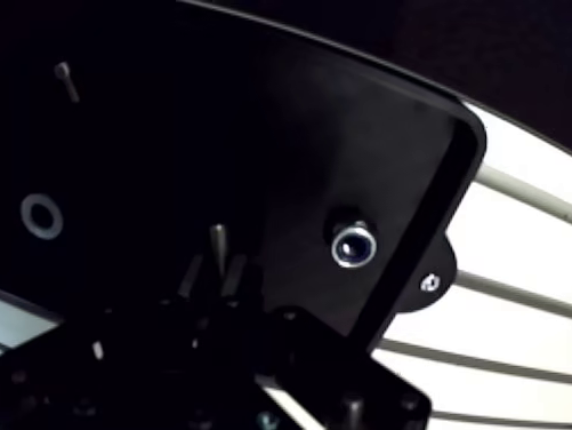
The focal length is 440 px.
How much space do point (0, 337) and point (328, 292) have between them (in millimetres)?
212

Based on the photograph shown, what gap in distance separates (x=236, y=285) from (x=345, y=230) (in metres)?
0.045

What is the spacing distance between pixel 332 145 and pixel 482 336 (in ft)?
0.440

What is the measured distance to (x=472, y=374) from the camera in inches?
8.83

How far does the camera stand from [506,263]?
185 millimetres

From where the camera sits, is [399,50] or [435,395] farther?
[435,395]

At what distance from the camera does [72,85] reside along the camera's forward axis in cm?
14.7

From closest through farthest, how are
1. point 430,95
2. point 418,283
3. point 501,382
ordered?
point 430,95
point 418,283
point 501,382

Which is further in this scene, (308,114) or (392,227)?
(392,227)

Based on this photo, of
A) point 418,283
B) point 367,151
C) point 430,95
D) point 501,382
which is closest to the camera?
point 430,95

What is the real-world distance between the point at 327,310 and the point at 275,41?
0.387 ft

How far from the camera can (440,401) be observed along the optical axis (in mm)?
236

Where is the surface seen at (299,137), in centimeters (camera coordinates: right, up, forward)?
(0.5, 2.8, 15.7)

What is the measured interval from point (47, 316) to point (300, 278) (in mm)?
147

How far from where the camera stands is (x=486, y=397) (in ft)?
0.770

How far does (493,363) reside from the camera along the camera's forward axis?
22.6 cm

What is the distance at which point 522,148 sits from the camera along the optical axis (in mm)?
158

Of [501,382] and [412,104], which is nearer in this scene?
[412,104]

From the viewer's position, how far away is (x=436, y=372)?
0.223 meters

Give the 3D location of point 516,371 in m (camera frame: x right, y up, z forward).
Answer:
(0.140, -0.094, 0.227)

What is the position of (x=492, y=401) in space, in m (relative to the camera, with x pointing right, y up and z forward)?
(0.131, -0.118, 0.237)

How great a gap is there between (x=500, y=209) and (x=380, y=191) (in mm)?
57

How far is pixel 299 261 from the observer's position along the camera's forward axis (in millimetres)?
182
